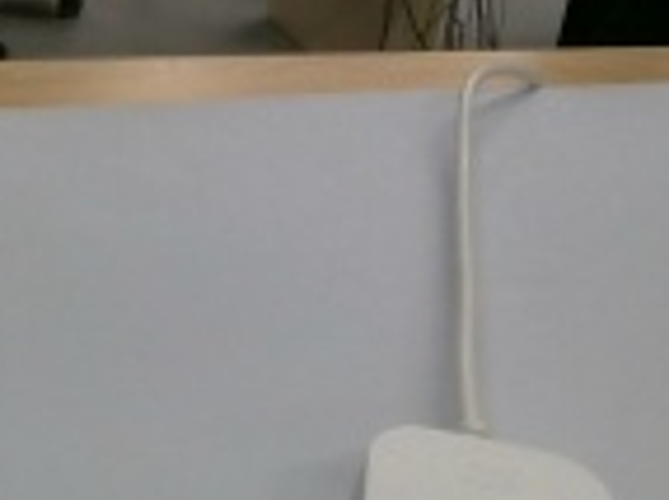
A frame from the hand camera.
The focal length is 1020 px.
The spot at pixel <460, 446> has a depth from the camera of 279 mm.
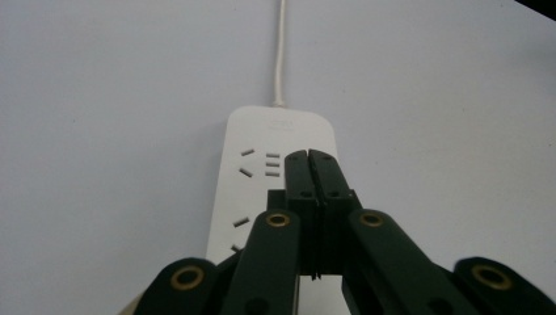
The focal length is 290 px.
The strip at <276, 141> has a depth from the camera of 168 mm.
